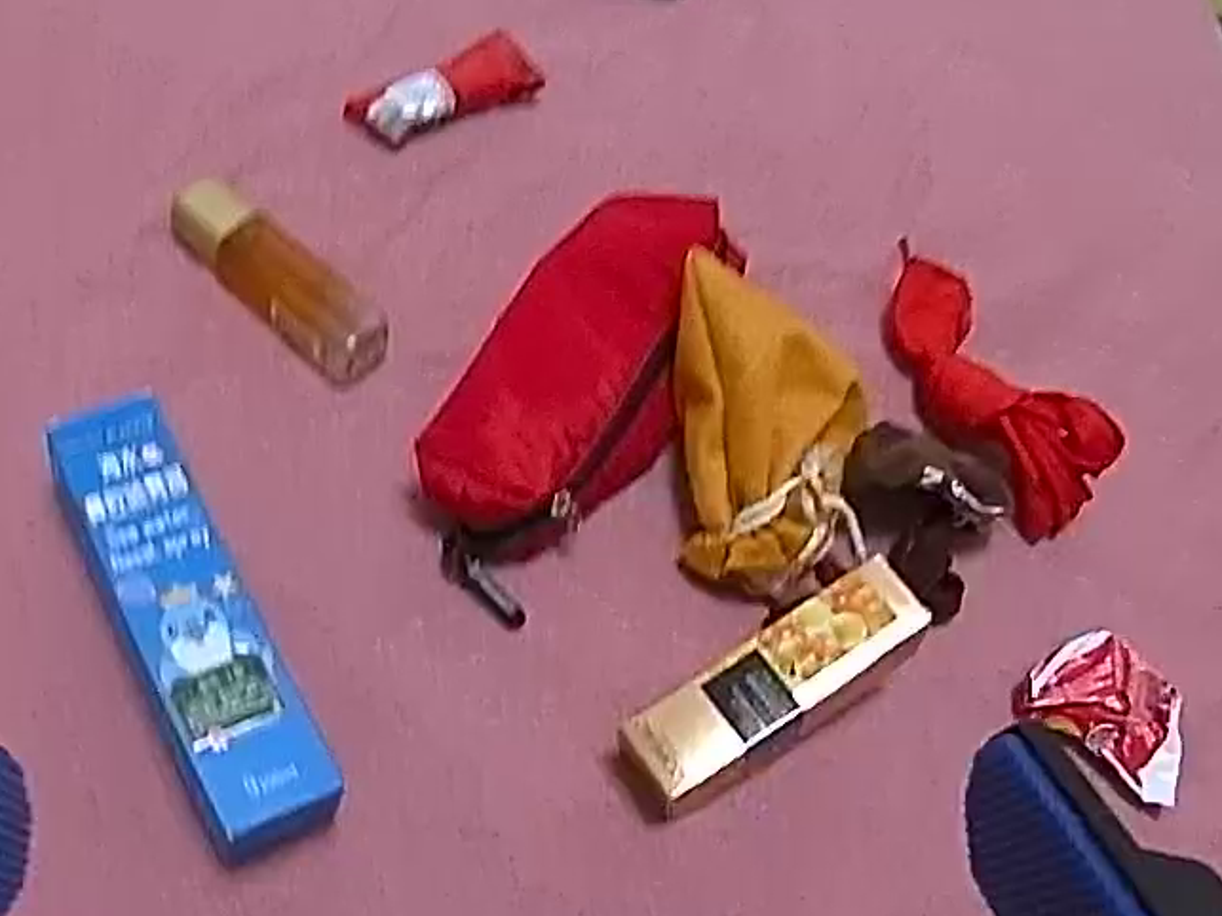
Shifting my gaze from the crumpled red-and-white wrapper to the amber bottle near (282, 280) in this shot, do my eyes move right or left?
left
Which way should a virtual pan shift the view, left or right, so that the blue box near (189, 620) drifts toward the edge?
right
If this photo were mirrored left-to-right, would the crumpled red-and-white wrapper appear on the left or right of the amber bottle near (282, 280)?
left
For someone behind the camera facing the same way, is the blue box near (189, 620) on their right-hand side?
no
